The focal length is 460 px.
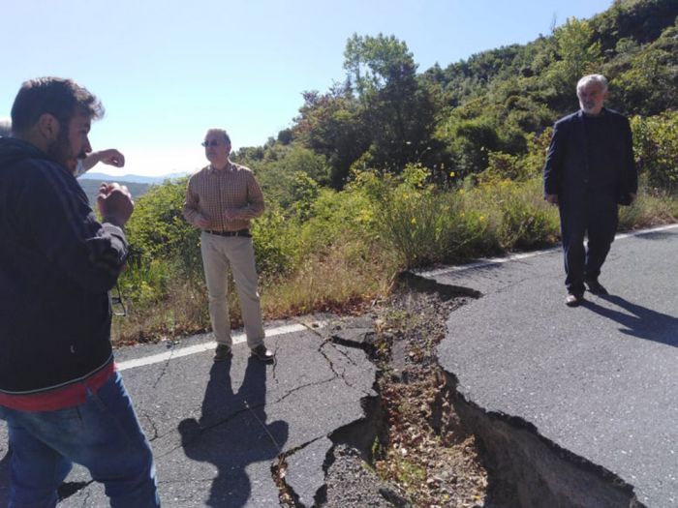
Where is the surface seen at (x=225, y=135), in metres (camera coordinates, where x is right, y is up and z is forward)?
(-0.88, 0.92, 3.60)

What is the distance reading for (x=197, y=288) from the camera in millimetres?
5094

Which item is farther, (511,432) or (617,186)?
(617,186)

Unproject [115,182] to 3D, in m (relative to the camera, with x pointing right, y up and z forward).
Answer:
(-0.90, 0.29, 1.88)

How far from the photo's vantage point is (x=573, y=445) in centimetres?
244

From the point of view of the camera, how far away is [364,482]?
2555mm

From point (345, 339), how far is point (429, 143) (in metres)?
31.4

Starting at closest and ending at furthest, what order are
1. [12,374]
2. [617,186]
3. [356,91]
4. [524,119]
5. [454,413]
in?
[12,374], [454,413], [617,186], [524,119], [356,91]

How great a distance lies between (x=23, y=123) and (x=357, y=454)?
2351 mm

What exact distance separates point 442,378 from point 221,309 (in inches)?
72.2

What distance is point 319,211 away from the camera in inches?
392

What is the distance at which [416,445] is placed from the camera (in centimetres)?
316

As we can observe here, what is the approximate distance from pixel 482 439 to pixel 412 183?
16.6 feet

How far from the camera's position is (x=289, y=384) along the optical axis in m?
3.35

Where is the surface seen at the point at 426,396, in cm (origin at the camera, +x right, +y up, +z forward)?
(65, -105, 344)

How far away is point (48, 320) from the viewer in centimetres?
147

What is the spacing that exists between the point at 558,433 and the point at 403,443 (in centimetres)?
103

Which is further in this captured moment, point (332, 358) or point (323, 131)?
point (323, 131)

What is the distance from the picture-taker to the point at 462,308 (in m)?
4.41

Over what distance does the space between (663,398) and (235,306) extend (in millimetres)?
3597

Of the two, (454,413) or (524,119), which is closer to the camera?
(454,413)

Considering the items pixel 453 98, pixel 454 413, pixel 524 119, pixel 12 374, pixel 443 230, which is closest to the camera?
pixel 12 374

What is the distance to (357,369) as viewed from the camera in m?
3.57
